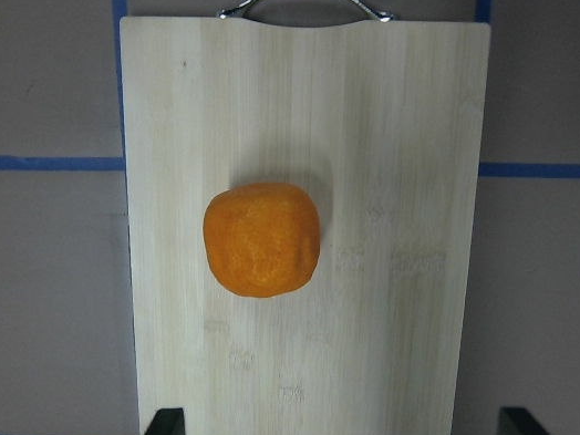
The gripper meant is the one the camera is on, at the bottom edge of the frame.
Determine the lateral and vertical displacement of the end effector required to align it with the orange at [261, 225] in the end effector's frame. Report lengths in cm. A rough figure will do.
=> The gripper should go 3 cm left and 5 cm up.
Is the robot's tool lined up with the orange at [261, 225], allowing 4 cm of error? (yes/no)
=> no
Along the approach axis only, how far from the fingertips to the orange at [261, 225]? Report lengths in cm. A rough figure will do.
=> The orange at [261, 225] is 15 cm ahead.
